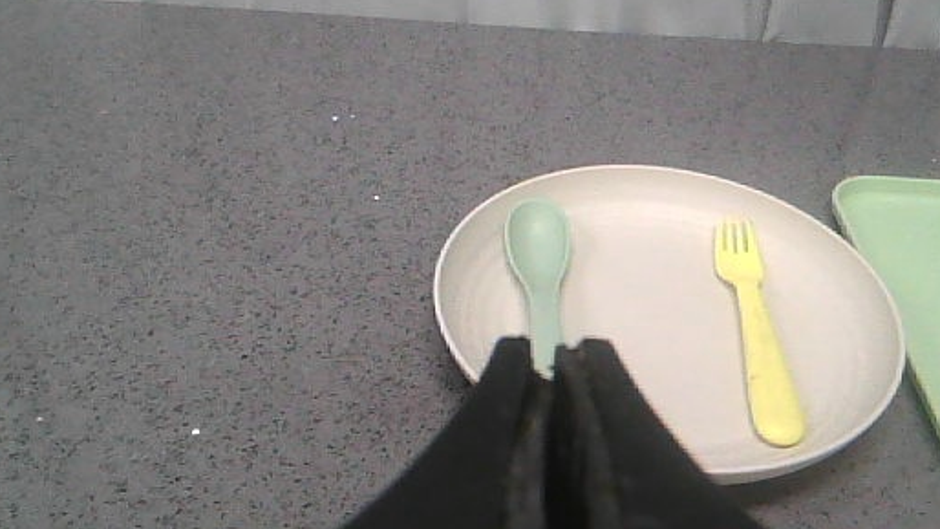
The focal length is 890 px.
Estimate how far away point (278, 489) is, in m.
0.359
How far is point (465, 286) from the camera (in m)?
0.449
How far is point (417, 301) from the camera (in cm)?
46.2
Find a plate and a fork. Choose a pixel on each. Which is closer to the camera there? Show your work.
Plate: at (644, 291), depth ≈ 47.5 cm
Fork: at (778, 420), depth ≈ 39.5 cm
Depths: 39.5 < 47.5
Answer: fork
